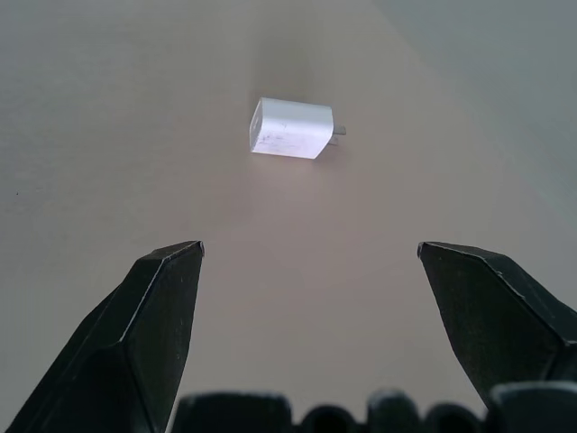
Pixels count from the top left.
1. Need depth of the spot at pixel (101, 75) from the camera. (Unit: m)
0.228 metres
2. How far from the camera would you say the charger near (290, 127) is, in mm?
224 millimetres
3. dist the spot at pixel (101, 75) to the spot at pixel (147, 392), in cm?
22.3 centimetres
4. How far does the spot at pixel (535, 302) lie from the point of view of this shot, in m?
0.064 metres
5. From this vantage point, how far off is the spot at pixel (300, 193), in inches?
10.0 inches
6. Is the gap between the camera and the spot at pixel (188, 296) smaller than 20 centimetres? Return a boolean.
true
